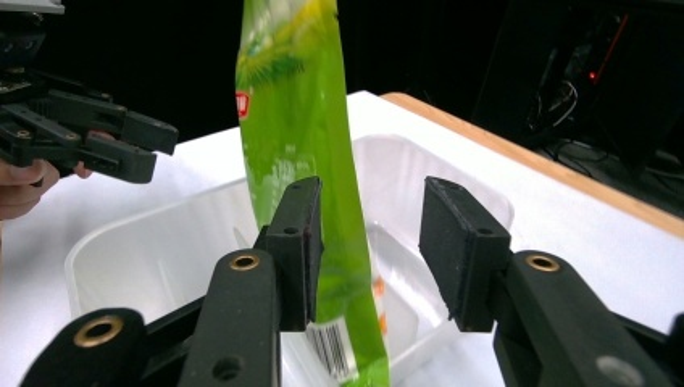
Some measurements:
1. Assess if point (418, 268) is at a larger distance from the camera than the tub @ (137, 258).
yes
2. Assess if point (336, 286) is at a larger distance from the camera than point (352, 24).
no
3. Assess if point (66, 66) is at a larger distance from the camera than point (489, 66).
no
